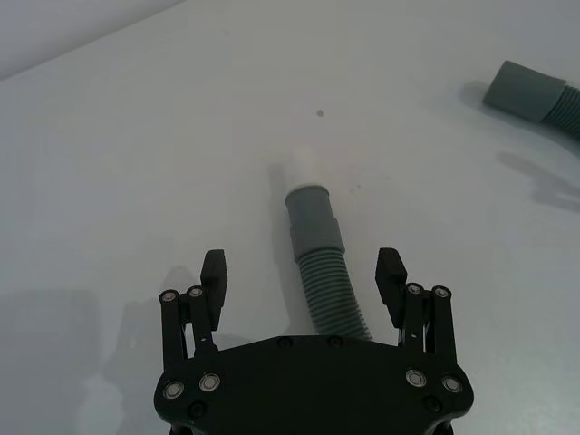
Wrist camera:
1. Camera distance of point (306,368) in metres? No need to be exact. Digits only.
0.10
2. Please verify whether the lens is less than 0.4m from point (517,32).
Yep.
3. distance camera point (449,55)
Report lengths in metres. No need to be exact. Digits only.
0.29
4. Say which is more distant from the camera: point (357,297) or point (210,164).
point (210,164)
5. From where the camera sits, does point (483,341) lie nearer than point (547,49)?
Yep.
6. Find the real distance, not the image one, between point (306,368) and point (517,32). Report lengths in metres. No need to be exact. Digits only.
0.34
